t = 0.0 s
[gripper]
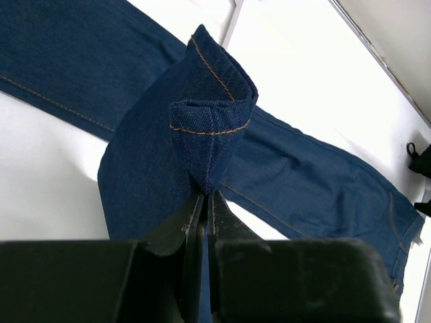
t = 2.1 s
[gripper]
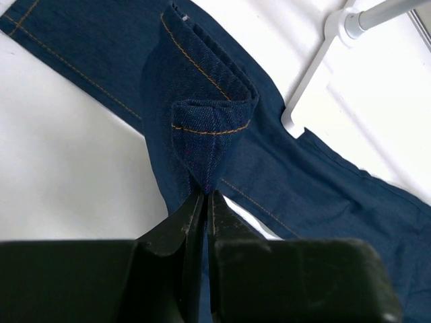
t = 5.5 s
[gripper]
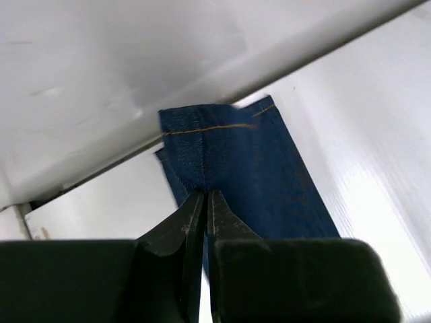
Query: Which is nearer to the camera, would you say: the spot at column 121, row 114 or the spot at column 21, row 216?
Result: spot at column 121, row 114
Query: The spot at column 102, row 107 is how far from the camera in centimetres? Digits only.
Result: 23.0
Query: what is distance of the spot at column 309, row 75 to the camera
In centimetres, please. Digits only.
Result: 29.7
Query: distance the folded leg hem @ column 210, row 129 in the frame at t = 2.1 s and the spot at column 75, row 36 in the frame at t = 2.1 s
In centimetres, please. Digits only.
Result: 24.0
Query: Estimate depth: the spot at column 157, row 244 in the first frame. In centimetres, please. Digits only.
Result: 7.2
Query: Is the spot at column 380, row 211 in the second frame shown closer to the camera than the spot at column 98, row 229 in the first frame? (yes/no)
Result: no
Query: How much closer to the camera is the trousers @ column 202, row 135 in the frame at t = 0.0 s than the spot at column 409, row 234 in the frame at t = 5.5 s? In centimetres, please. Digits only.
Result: 15.1
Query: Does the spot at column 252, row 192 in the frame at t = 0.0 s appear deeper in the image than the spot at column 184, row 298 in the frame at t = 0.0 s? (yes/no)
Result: yes
